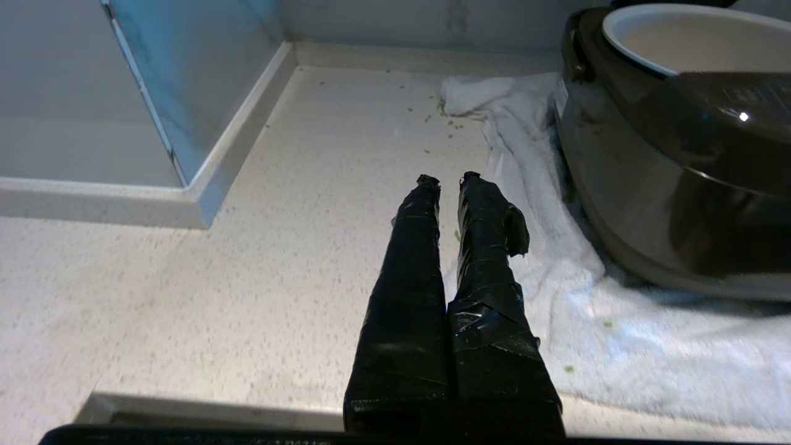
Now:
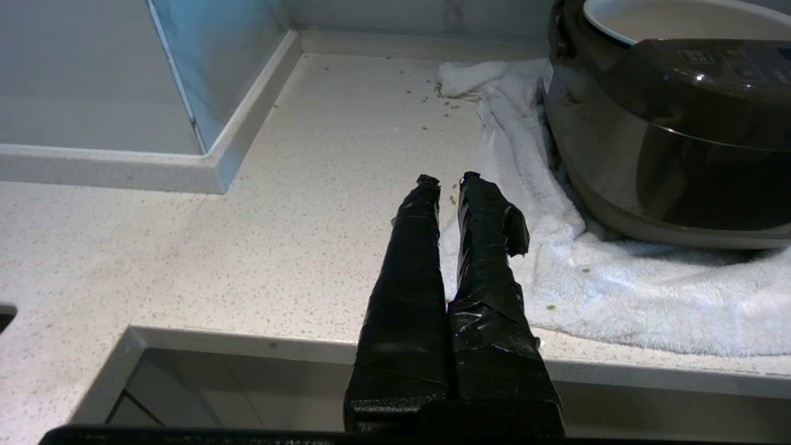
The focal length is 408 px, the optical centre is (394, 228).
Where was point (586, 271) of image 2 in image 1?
[607, 325]
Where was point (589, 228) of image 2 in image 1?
[609, 273]
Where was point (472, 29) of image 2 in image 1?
[477, 42]
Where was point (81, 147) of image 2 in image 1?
[49, 178]
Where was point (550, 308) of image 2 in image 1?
[568, 369]
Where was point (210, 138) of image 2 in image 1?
[191, 169]
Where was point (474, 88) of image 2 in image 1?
[480, 106]
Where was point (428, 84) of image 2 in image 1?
[431, 101]
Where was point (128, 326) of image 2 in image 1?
[92, 393]
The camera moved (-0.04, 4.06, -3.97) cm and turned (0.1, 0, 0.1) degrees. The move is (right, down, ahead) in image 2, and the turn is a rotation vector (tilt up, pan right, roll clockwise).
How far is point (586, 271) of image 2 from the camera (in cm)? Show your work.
Same point in image 1: (607, 325)
Lens distortion: small
Corrected for the turn = (607, 325) rotated by (-0.1, 0, -0.1) degrees = (607, 325)
Disparity in y = 325 - 271 = 54 px
Pixels from centre = 325 - 228 = 97 px
Depth = (focal length · move down - pixels from centre · move ahead) / disparity = (408 · 4.06 - 97 · (-3.97)) / 54 = (1656.48 - (-385.09)) / 54 = 2041.57 / 54 = 37.8 cm
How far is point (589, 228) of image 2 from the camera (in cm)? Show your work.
Same point in image 1: (609, 273)
Lens distortion: small
Corrected for the turn = (609, 273) rotated by (-0.1, 0, -0.1) degrees = (609, 273)
Disparity in y = 273 - 228 = 45 px
Pixels from centre = 273 - 228 = 45 px
Depth = (focal length · move down - pixels from centre · move ahead) / disparity = (408 · 4.06 - 45 · (-3.97)) / 45 = (1656.48 - (-178.65)) / 45 = 1835.13 / 45 = 40.8 cm
